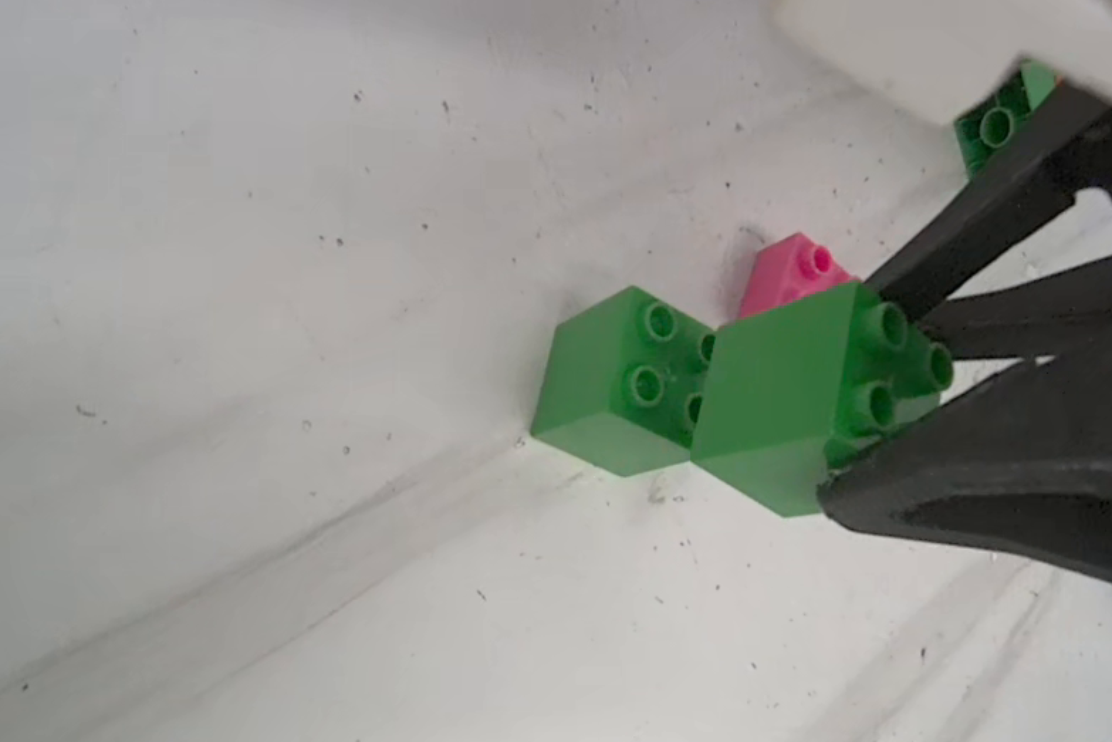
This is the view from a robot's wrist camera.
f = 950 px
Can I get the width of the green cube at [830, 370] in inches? ~1.9 in
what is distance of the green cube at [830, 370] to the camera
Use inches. ~7.1 in
